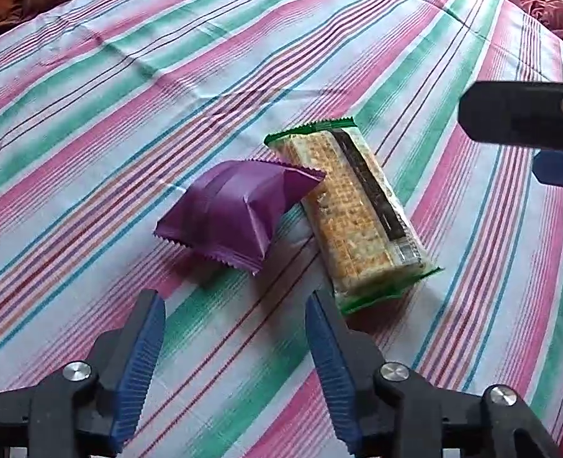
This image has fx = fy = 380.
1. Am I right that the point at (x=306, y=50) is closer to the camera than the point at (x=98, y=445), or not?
No
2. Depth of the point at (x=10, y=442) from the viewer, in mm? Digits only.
57
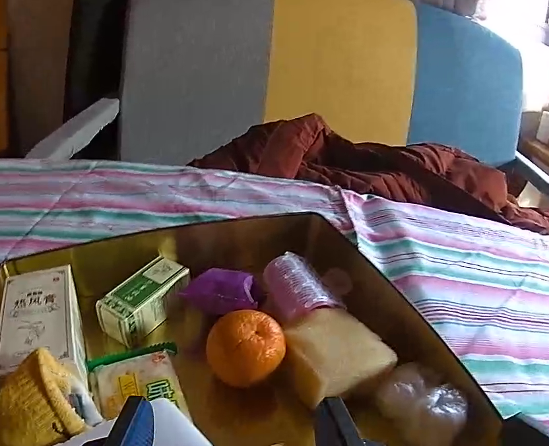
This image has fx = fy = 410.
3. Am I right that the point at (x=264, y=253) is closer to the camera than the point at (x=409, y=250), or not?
Yes
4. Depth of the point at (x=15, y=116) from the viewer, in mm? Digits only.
1235
